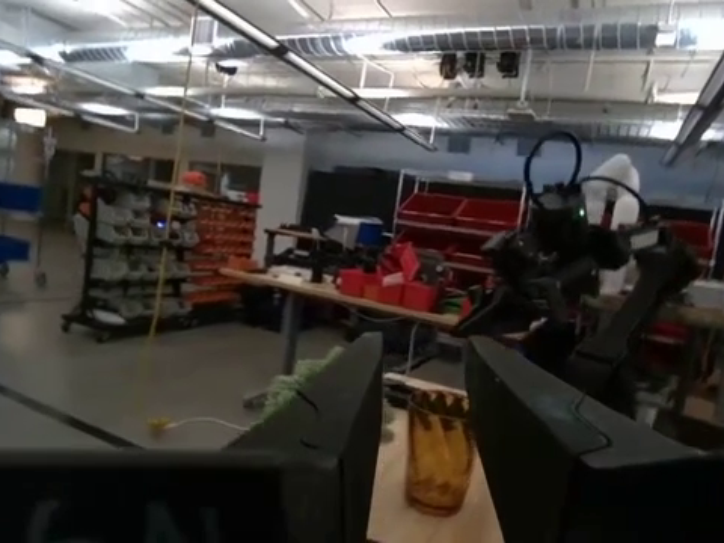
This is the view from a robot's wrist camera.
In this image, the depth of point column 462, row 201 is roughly 467cm.
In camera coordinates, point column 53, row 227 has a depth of 482cm.
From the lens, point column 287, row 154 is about 505cm away.
